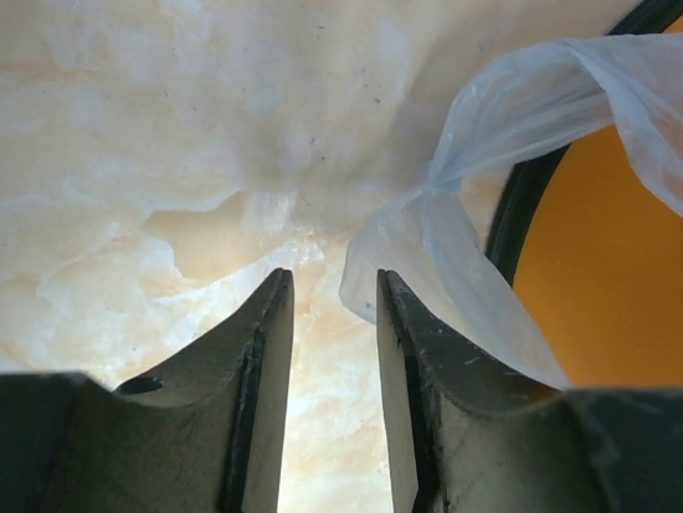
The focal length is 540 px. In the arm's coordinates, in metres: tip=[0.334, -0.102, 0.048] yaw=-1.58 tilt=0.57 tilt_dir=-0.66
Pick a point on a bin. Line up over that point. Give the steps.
Bin: at (668, 277)
Going straight down, the gripper lands at: (299, 236)
Offset right in the picture ≈ 0.089 m
Offset up in the picture ≈ 0.001 m
Picture right, in the arm's axes = (cos(yaw), sin(yaw)) = (cos(-1.58), sin(-1.58)) = (-0.009, -1.000)
Picture up, in the arm's axes = (-sin(yaw), cos(yaw)) = (1.000, -0.009)
Move = offset right × picture right + offset up × picture up = 0.089 × (-0.009, -1.000) + 0.001 × (1.000, -0.009) = (0.000, -0.089) m
Target = tip + move = (0.334, -0.102) + (0.000, -0.089) = (0.334, -0.191) m
Distance to move = √(0.000² + (-0.089)²) = 0.089 m
Already lined up (within 0.02 m)? 0.089 ≥ 0.02, so no
